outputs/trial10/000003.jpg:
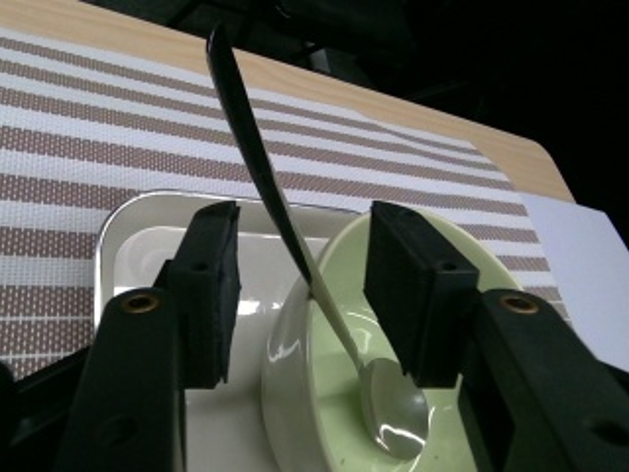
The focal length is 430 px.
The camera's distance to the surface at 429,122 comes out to 15.1 inches.
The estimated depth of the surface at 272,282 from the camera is 7.6 inches.
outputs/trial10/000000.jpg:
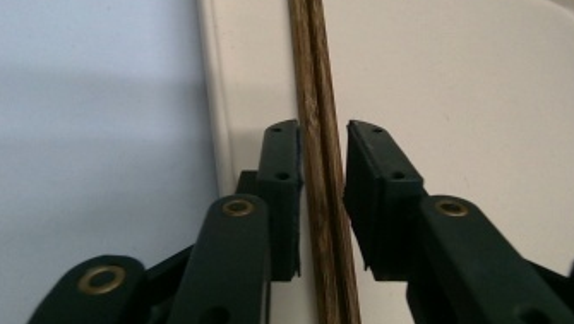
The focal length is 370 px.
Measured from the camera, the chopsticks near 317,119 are 5.1 inches away.
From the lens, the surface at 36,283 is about 3.3 inches away.
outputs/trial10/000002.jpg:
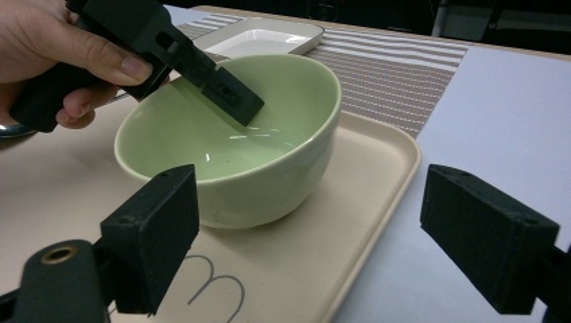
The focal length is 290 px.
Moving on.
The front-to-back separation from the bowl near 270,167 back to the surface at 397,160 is 3.6 inches.
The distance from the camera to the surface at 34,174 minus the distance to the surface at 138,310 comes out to 6.3 inches.
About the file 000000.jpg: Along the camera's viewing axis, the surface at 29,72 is 3.8 inches out.
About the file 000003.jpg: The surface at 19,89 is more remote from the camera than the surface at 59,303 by 1.1 inches.
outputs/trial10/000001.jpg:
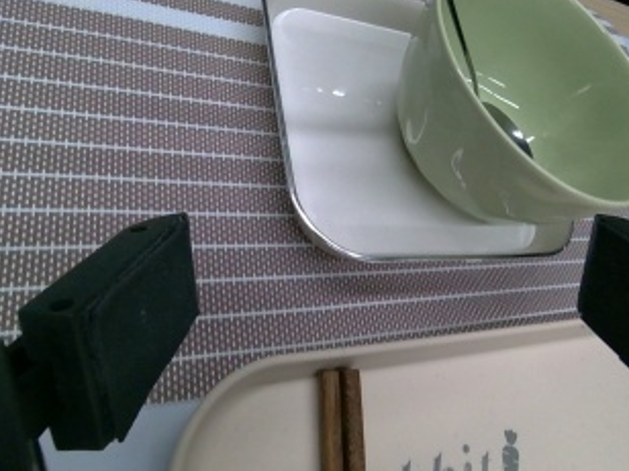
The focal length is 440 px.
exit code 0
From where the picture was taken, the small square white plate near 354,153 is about 7.8 inches away.
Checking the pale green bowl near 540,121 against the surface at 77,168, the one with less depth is the surface at 77,168.
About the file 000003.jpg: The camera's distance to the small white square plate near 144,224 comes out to 6.7 inches.
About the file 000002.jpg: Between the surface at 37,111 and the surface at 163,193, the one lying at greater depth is the surface at 37,111.
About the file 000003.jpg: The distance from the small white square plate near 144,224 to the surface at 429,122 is 11.4 inches.
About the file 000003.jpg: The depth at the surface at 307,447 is 4.3 inches.
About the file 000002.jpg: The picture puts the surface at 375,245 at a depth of 6.6 inches.
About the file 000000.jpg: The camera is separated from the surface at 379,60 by 6.4 inches.
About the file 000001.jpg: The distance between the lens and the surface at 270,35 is 7.6 inches.
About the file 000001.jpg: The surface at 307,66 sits 8.2 inches from the camera.
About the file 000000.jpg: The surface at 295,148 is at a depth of 3.5 inches.
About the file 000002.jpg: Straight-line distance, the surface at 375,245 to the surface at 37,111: 8.6 inches.
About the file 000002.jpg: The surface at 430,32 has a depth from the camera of 61.6 inches.
